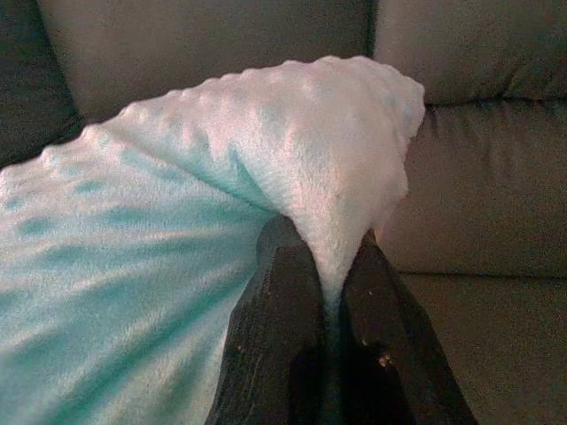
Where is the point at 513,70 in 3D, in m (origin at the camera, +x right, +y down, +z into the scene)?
(0.308, -0.185, 0.480)

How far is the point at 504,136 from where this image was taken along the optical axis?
50.9cm

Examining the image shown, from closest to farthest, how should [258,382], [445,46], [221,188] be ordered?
[258,382]
[221,188]
[445,46]

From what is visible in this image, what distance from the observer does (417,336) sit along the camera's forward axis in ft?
0.20

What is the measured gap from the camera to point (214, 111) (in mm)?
124

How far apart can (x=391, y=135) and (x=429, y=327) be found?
67 mm

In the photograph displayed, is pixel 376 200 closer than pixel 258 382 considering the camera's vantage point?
No

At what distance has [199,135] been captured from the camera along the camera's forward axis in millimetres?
118

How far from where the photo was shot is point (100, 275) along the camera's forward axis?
0.09 meters

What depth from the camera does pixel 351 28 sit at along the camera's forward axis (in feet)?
1.64

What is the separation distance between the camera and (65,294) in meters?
0.09

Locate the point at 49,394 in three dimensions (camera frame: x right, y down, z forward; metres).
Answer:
(-0.047, 0.038, 0.072)

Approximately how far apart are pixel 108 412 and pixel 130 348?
1.3 cm

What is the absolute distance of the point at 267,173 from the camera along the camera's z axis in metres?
0.10

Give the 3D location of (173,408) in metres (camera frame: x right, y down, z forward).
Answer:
(-0.023, 0.041, 0.073)

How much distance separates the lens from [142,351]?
0.08 meters

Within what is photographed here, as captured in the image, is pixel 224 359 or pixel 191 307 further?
pixel 191 307

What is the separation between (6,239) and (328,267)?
94 mm

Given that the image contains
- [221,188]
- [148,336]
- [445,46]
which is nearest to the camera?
[148,336]

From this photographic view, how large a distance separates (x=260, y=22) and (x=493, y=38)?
304 mm

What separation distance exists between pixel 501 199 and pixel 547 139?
0.10 m

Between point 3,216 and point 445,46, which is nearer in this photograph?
point 3,216

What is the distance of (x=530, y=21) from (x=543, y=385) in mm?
433
